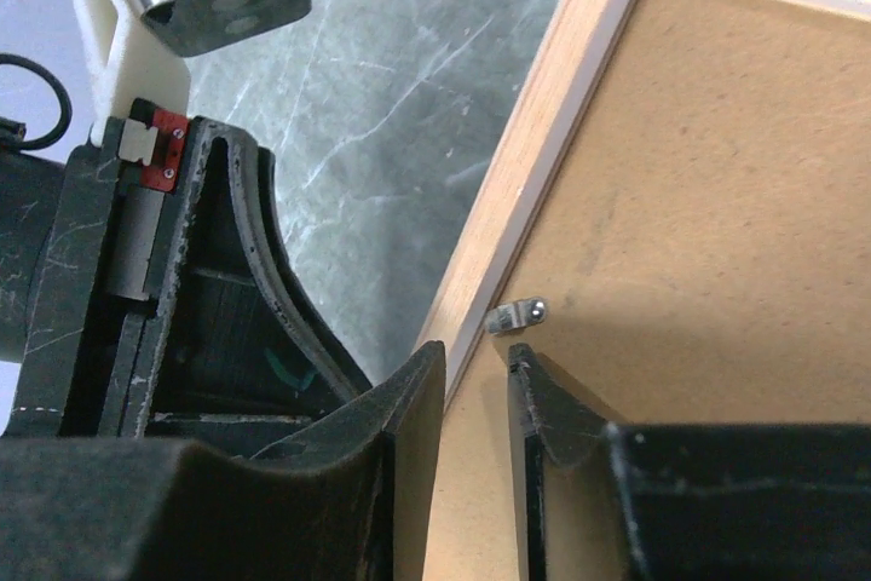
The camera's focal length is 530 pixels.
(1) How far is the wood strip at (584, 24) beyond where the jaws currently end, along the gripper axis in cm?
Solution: 5.2 cm in the pointing direction.
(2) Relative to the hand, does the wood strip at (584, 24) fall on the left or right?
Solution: It's right for the wood strip at (584, 24).
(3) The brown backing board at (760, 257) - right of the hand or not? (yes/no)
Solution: yes
